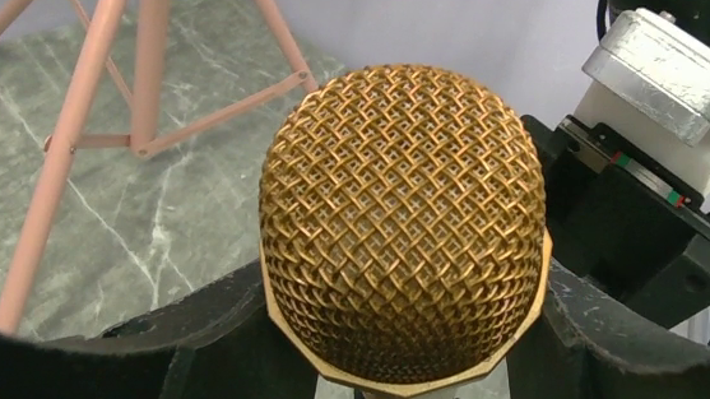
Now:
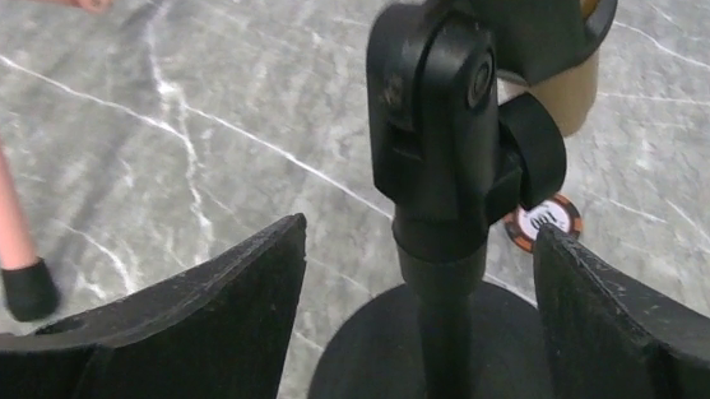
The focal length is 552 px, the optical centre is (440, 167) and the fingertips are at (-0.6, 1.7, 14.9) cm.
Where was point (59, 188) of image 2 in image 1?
[41, 290]
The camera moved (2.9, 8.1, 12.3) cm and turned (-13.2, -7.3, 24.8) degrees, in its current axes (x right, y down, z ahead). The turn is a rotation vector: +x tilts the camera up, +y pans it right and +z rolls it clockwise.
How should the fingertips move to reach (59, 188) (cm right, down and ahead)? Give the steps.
Same point in image 1: (41, 290)
Lens distortion: small
Corrected for the turn = (41, 290) rotated by (13.2, 7.3, -24.8) degrees = (205, 283)
Disparity in x = 205 - 59 = 146 px
Pixels from centre = 205 - 440 = -235 px
Depth = (focal length * move right - pixels from centre * move ahead) / disparity = (552 * 2.9 - (-235) * 12.3) / 146 = (1600.8 - (-2890.5)) / 146 = 4491.3 / 146 = 30.8 cm
Right of the camera ≈ -21.6 cm
Down from the camera ≈ 1.1 cm
From the fingertips = (right, down, depth) - fingertips = (-21.6, 1.1, 30.8) - (-0.6, 1.7, 14.9) = (-21.0, -0.6, 15.9) cm
Is that point where the fingertips would close? no
